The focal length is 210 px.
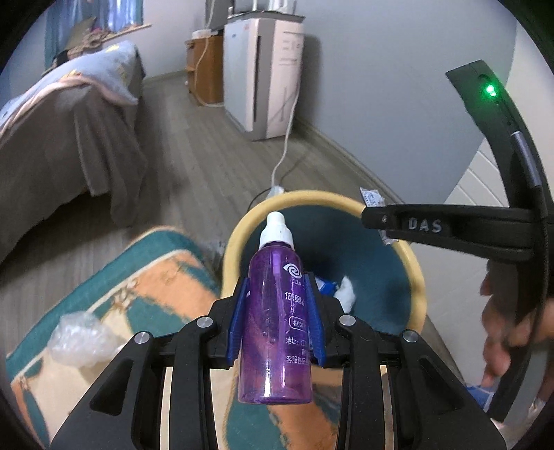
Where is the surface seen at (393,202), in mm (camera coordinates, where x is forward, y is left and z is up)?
(651, -396, 90)

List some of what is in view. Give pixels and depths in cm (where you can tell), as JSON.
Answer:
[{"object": "blue packet", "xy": [326, 287], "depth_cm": 37.8}, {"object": "patterned rug", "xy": [156, 277], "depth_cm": 23.2}, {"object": "purple spray bottle", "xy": [277, 311], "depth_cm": 9.1}, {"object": "white crumpled tissue", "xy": [347, 293], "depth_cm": 36.4}, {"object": "white appliance", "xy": [262, 77], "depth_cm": 68.5}, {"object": "clear crumpled plastic bag", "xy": [81, 336]}]

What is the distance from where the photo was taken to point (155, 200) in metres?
0.633

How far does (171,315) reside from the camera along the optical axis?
0.207 m

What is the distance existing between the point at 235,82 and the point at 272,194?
2.017 ft

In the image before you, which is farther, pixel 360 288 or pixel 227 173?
pixel 227 173

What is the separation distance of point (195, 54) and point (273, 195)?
1.161 m

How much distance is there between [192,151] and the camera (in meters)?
0.834

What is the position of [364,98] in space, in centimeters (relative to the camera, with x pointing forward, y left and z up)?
(59.3, -30.0, 44.9)

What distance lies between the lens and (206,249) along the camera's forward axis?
20.46 inches

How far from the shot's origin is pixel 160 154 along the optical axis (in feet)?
2.660

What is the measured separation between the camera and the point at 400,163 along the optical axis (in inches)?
22.90

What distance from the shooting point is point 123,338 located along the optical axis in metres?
0.179

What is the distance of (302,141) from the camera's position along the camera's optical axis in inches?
37.37

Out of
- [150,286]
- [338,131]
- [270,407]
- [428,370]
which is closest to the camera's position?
[428,370]

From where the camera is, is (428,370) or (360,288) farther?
(360,288)

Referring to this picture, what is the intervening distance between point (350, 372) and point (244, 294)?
0.212ft

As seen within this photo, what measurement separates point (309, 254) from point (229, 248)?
0.203 metres
